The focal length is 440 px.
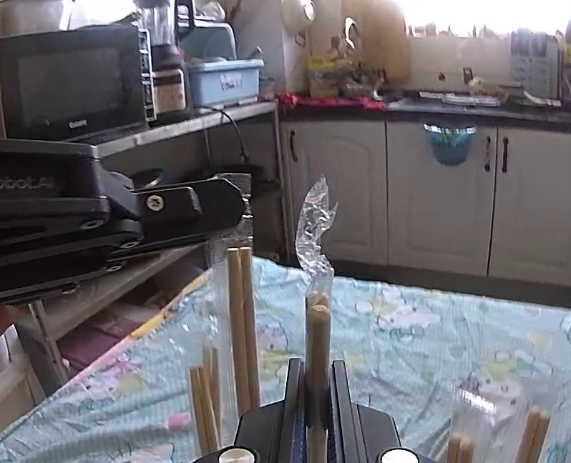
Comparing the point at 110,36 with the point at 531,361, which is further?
the point at 110,36

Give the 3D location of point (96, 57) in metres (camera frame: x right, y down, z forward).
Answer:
(-0.441, -0.410, 0.901)

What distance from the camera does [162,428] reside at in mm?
391

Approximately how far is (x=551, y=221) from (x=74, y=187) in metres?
1.635

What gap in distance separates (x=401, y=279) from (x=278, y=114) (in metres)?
0.818

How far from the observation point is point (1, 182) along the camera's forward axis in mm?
77

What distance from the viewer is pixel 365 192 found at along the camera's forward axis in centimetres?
167.9

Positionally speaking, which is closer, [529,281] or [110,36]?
[110,36]

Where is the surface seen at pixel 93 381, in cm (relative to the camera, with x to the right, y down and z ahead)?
(-23.5, 17.6, 47.4)

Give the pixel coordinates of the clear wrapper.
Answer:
[318,233]

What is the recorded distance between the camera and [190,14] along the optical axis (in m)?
1.210

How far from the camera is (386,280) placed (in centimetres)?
172.7

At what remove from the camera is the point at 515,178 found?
139.5 centimetres

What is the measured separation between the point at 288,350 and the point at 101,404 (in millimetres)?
228

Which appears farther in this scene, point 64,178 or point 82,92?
point 82,92

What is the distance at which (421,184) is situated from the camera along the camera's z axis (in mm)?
1563

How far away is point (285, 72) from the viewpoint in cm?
191.9

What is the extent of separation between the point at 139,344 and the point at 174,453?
21.2cm
